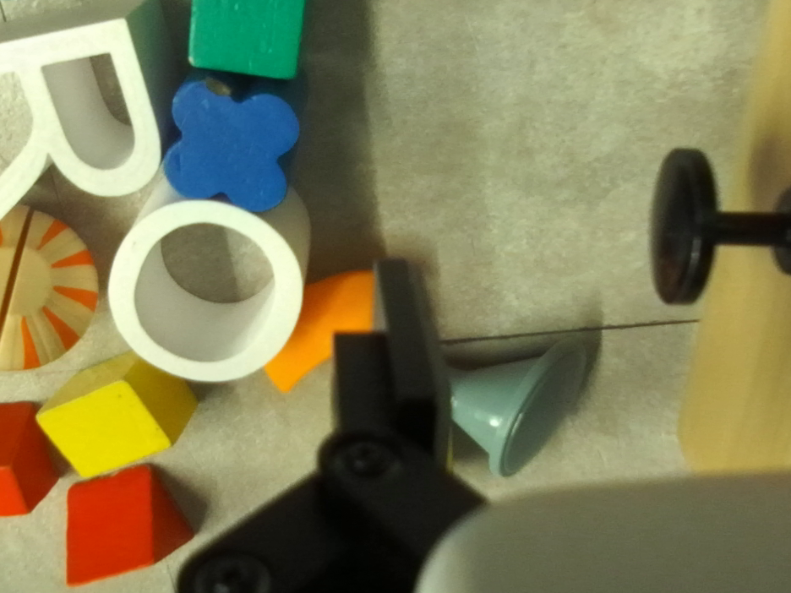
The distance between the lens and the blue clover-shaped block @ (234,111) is 26cm.
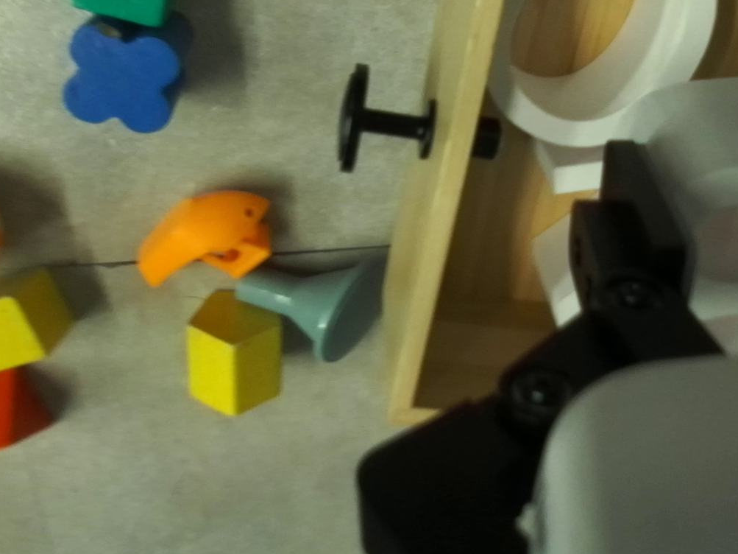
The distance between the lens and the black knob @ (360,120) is 21cm.
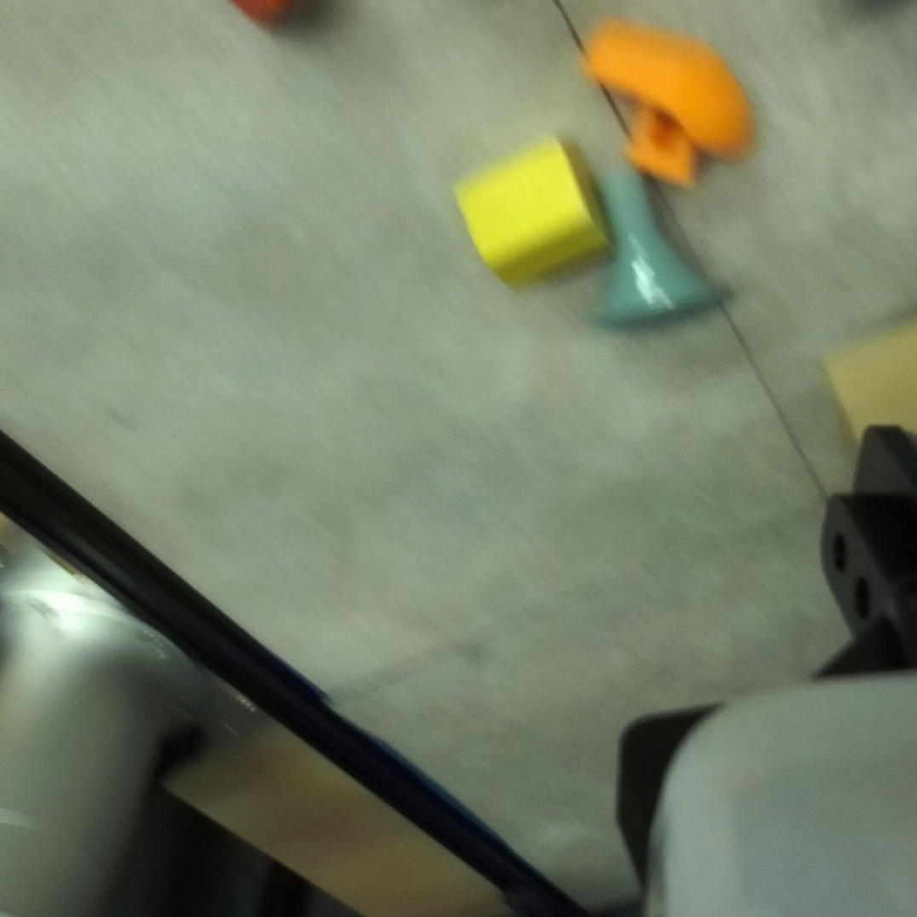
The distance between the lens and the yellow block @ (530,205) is 30cm.
